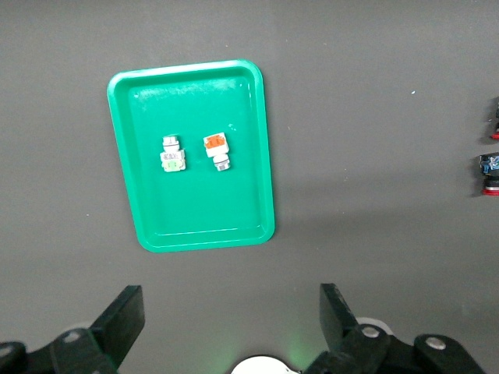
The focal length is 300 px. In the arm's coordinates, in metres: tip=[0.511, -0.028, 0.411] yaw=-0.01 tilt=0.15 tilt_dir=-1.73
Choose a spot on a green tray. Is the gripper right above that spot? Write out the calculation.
Green tray: at (198, 206)
Spot straight below the gripper: (251, 172)
Gap right in the image ≈ -0.102 m
Gap up in the image ≈ -0.066 m
Image right, in the arm's axes = (cos(yaw), sin(yaw)) = (cos(-0.01), sin(-0.01)) = (1.000, -0.010)
Image up, in the arm's axes = (-sin(yaw), cos(yaw)) = (0.010, 1.000)
Move = gap right × image right + gap up × image up = -0.102 × (1.000, -0.010) + (-0.066) × (0.010, 1.000) = (-0.103, -0.065) m
Goal = tip + move = (0.511, -0.028) + (-0.103, -0.065) = (0.408, -0.093) m
Length of the move = √((-0.103)² + (-0.065)²) = 0.122 m
Lined up (within 0.02 m)? 0.122 ≥ 0.02, so no
